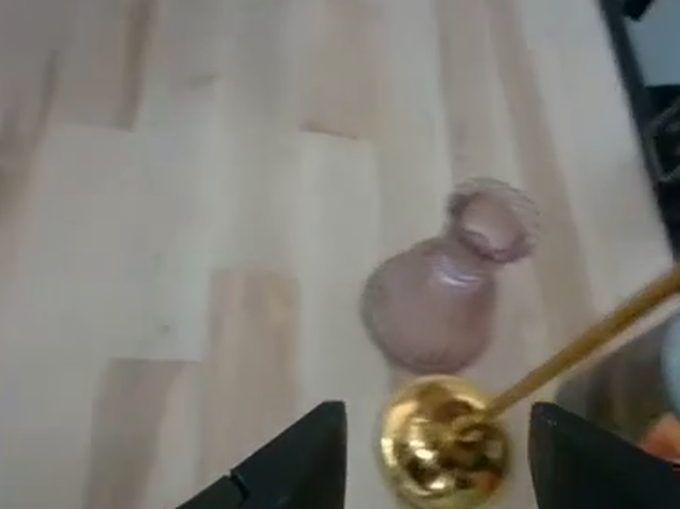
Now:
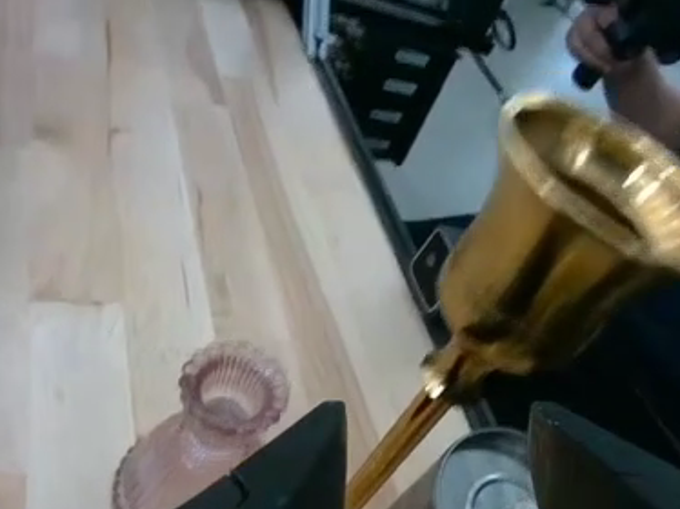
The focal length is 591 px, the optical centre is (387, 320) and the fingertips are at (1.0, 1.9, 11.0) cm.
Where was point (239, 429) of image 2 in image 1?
[495, 256]
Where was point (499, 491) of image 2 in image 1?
out of view
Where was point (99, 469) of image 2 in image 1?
[352, 282]
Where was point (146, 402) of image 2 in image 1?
[394, 228]
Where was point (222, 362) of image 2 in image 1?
[482, 196]
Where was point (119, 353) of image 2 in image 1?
[370, 184]
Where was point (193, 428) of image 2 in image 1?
[448, 251]
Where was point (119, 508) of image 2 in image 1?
[369, 318]
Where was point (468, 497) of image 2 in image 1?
out of view
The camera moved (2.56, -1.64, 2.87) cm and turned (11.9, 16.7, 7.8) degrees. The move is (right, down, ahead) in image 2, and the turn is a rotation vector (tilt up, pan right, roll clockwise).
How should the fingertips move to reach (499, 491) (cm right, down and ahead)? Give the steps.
Same point in image 1: out of view, so can't triangulate
Depth ≈ 24.9 cm
Right of the camera = (x - centre x) × depth / focal length = (499 - 387) × 24.9 / 591 = 4.7 cm
Down from the camera = (y - centre y) × depth / focal length = (491 - 320) × 24.9 / 591 = 7.2 cm
From the fingertips = (right, down, depth) - fingertips = (4.7, 7.2, 24.9) - (1.0, 1.9, 11.0) = (3.7, 5.3, 13.9) cm
Would closing now pinch that exact spot? no
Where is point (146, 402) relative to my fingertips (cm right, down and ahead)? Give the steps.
Same point in image 1: (394, 228)
Lens distortion: small
With the camera's turn undone = (394, 228) rotated by (-11.9, -16.7, -7.8) degrees = (213, 363)
Disparity in x = 213 - 146 = 67 px
Pixels from centre = 213 - 387 = -174 px
Depth = (focal length × move right - pixels from centre × move ahead) / disparity = (591 × 2.56 - (-174) × 2.87) / 67 = (1512.96 - (-499.38)) / 67 = 2012.34 / 67 = 30.0 cm
Right of the camera = (x - centre x) × depth / focal length = (146 - 387) × 30.0 / 591 = -12.2 cm
Down from the camera = (y - centre y) × depth / focal length = (402 - 320) × 30.0 / 591 = 4.2 cm
From the fingertips = (right, down, depth) - fingertips = (-12.2, 4.2, 30.0) - (1.0, 1.9, 11.0) = (-13.2, 2.3, 19.0) cm
Would closing now pinch that exact spot? no
